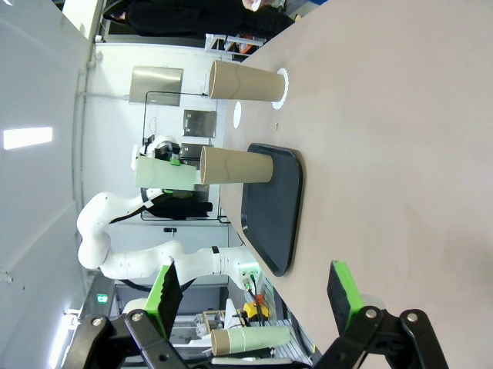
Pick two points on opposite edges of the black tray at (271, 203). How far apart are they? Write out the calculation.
Actual size ≈ 26.3 cm
Edge pixels: (264, 260), (277, 147)
Size in the image = √((277 - 264)² + (260 - 147)²) = 114 px
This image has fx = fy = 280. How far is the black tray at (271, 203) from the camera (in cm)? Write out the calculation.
Depth = focal length · actual size / size in the image = 280 · 26.3 / 114 = 64.6 cm
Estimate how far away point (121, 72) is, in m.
3.638
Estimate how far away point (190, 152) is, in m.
4.276
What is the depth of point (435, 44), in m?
0.211
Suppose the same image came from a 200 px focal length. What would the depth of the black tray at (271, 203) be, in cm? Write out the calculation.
Depth = focal length · actual size / size in the image = 200 · 26.3 / 114 = 46.1 cm
